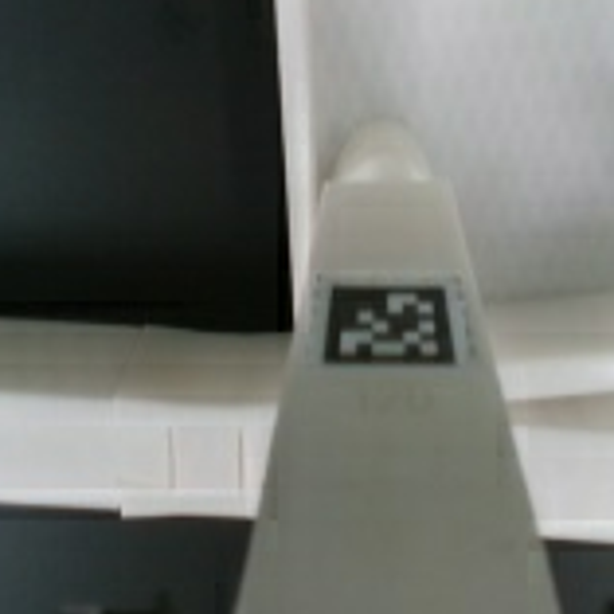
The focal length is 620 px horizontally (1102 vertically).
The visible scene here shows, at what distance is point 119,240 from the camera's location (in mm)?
199

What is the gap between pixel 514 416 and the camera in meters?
0.17

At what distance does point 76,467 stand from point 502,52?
0.14m

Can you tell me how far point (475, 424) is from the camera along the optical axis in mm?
86

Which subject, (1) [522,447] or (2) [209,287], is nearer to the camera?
(1) [522,447]

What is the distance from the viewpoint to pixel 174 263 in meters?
0.20

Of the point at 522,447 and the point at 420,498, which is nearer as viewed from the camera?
the point at 420,498

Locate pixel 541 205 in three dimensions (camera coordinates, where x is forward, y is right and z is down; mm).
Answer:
(187, 72, -18)

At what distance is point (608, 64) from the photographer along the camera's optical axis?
17.7cm

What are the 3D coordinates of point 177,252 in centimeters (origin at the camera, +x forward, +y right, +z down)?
(19.9, -4.1, -1.0)

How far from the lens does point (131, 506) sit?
187 millimetres

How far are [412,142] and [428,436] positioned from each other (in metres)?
0.10

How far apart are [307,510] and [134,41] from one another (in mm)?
133

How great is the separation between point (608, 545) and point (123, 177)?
17.8cm

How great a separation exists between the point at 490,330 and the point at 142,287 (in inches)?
4.33

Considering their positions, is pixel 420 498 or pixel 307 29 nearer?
pixel 420 498

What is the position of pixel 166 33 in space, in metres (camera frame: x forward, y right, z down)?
(0.185, -0.041, -0.045)

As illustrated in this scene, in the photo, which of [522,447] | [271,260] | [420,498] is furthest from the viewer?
[271,260]

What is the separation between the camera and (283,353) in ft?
0.64

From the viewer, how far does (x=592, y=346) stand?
0.18 meters

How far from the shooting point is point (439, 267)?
0.12 m

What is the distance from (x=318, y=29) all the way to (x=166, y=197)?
5.6 centimetres

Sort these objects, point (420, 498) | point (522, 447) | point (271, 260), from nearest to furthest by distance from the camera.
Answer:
point (420, 498) < point (522, 447) < point (271, 260)
